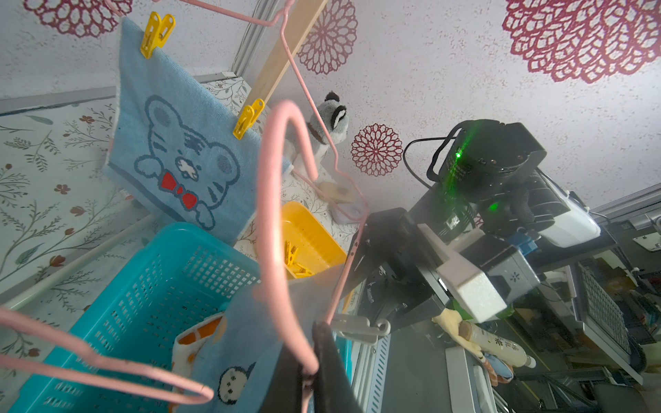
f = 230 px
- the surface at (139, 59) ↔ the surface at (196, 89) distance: 7 centimeters
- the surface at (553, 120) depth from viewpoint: 58 centimeters
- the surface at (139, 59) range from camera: 28 centimeters
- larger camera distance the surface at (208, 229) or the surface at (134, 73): the surface at (208, 229)
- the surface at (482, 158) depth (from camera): 22 centimeters
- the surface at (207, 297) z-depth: 39 centimeters
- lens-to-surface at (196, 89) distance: 28 centimeters
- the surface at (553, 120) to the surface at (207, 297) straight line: 87 centimeters
